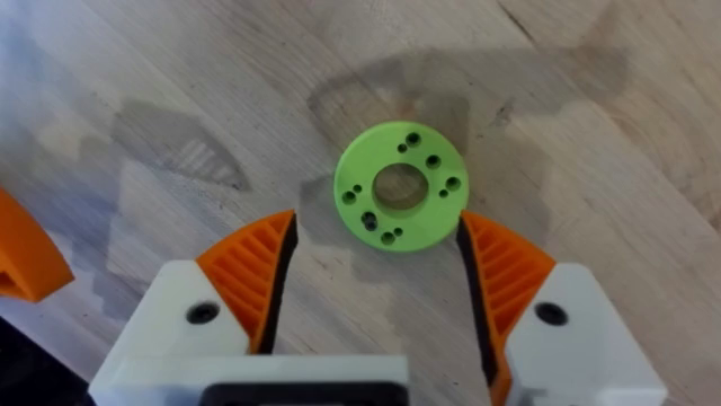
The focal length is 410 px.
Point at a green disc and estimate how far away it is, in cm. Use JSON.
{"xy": [397, 230], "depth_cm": 29.0}
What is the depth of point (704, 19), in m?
0.24
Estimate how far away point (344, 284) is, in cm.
31.7
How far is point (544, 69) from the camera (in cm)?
26.0
